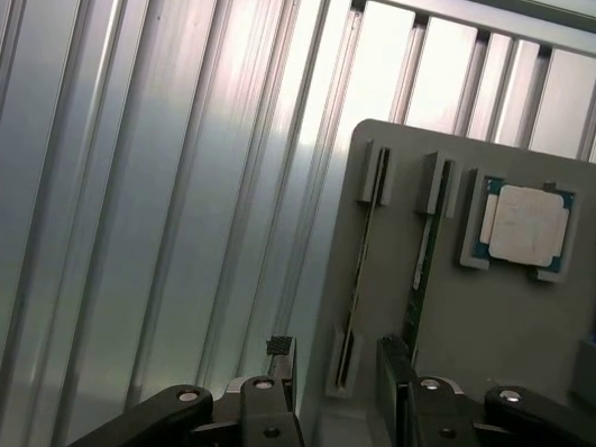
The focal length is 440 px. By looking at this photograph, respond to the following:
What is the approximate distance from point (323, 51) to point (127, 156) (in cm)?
13.6

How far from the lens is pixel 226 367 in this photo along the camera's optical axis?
0.276 metres

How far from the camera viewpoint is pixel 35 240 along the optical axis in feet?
0.897

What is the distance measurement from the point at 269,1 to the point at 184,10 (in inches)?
2.06

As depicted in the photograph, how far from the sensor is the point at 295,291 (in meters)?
0.273

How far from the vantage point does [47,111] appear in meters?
0.269

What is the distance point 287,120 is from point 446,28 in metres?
0.113

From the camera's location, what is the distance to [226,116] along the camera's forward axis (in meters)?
0.269

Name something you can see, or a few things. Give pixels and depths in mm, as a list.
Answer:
- square silver processor [526, 225]: 250 mm

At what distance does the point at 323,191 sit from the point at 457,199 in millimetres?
80

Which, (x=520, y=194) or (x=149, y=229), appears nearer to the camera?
(x=520, y=194)

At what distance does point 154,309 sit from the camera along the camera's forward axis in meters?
0.275

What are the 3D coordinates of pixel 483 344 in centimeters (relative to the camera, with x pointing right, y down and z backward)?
(11.3, 7.3, -26.6)

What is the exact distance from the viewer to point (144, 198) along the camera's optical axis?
0.271m

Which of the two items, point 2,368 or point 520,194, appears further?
point 2,368

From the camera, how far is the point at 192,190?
271 millimetres

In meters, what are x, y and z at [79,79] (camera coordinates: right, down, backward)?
(-0.133, -0.088, -0.268)
